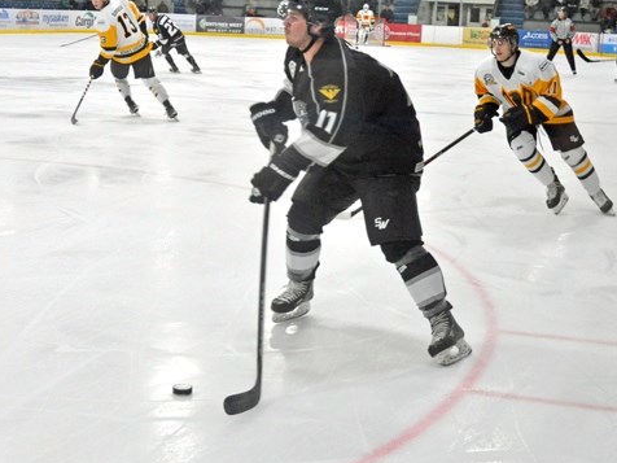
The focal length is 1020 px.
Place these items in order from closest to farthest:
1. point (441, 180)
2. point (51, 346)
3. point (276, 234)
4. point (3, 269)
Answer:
point (51, 346) → point (3, 269) → point (276, 234) → point (441, 180)

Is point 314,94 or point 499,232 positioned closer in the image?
point 314,94

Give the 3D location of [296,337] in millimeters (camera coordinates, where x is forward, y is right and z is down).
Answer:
(3212, -39, 336)

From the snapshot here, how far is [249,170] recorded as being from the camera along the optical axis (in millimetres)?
6353

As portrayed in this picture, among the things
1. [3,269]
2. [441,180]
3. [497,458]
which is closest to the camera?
[497,458]

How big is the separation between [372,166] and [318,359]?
1.94 feet

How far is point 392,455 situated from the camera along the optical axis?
91.2 inches

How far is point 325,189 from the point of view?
3162 mm

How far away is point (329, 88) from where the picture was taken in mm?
2647

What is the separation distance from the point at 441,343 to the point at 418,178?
1.61ft

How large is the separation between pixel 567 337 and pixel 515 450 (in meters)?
1.01

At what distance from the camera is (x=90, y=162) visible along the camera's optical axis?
6247 mm

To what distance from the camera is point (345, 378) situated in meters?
2.85

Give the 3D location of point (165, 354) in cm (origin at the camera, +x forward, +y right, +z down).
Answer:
(297, -42, 36)

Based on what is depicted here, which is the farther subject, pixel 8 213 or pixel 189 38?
pixel 189 38

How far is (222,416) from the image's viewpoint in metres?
2.51

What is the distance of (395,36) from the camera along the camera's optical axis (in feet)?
75.9

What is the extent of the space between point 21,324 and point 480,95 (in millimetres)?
2793

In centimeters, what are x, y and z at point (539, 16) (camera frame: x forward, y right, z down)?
(2362, 533, -497)

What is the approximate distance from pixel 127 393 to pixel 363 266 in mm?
1682

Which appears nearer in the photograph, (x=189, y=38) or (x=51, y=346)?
(x=51, y=346)

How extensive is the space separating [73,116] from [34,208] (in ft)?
11.4

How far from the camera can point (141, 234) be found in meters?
4.50
